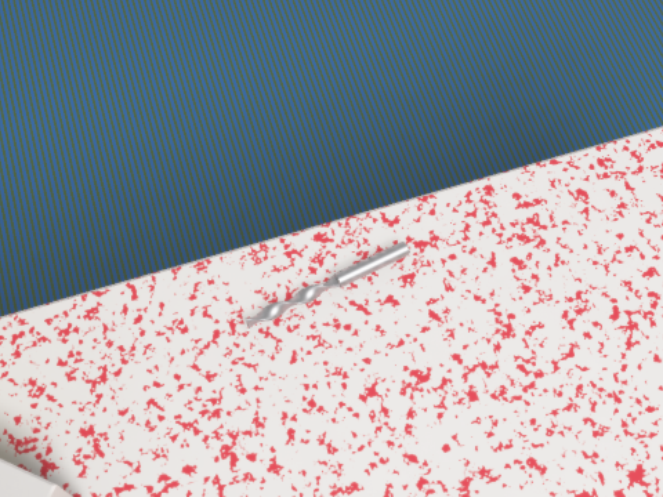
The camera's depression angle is 65 deg.
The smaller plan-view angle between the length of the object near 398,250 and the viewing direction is 62 deg.
